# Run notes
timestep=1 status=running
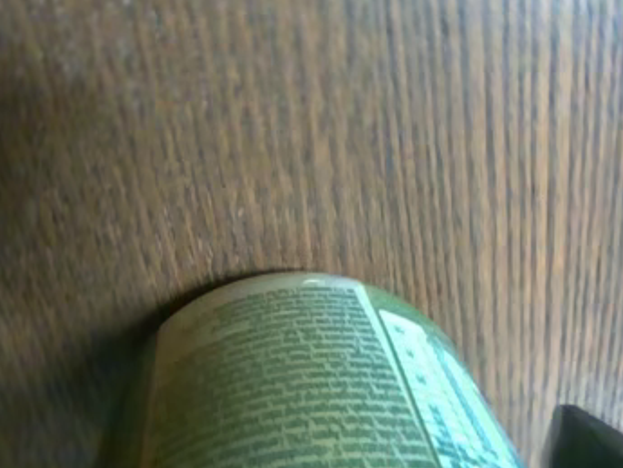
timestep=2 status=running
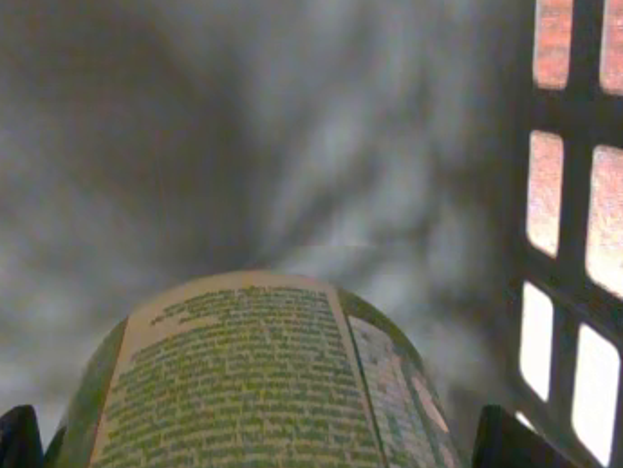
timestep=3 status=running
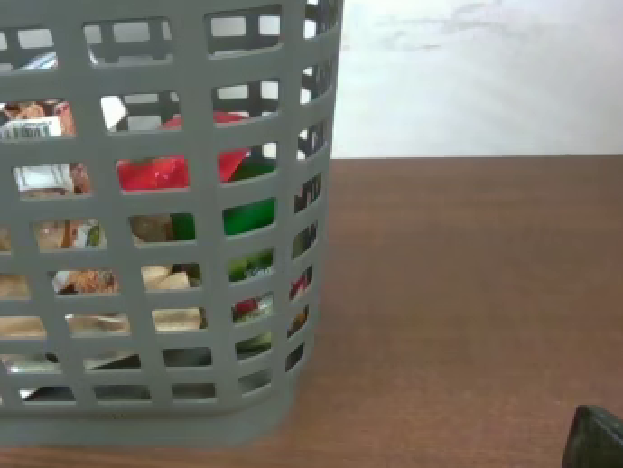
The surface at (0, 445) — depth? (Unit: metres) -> 0.305 m
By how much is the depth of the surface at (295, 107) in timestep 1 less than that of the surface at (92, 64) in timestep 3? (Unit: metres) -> 0.085 m
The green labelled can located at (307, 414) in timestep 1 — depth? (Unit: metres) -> 0.065 m
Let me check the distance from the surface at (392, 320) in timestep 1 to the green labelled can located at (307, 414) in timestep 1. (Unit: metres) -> 0.028 m
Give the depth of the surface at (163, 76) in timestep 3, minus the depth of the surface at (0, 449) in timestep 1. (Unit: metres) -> 0.067 m
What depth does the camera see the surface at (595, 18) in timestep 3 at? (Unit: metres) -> 0.549 m
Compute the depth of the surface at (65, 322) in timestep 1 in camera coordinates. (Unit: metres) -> 0.104 m
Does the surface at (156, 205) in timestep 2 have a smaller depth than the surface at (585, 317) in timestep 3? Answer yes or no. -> yes
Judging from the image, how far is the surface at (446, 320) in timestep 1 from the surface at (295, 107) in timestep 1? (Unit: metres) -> 0.049 m
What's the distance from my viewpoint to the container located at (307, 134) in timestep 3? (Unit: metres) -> 0.227 m
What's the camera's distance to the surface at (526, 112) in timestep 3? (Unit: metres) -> 0.598 m
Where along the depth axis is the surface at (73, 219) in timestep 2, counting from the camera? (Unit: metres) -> 0.155 m
